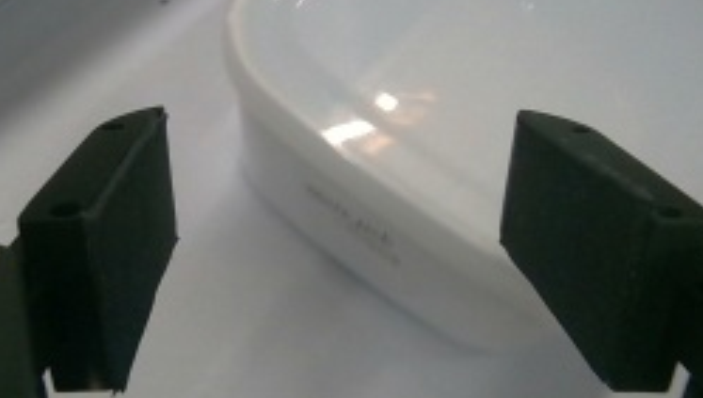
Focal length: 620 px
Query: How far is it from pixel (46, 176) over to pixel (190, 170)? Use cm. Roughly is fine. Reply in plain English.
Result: Around 4 centimeters, point to point.
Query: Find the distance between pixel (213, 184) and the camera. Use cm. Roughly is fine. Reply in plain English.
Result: 18 centimeters from the camera.
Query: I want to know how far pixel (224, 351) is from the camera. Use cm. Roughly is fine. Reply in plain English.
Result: Roughly 16 centimeters.
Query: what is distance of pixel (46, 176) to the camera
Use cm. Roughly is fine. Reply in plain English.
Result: It's 18 centimeters away.
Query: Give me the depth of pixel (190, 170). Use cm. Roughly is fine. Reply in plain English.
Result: It's about 19 centimeters away.
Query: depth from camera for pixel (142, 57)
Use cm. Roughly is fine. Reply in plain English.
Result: Depth: 20 centimeters.
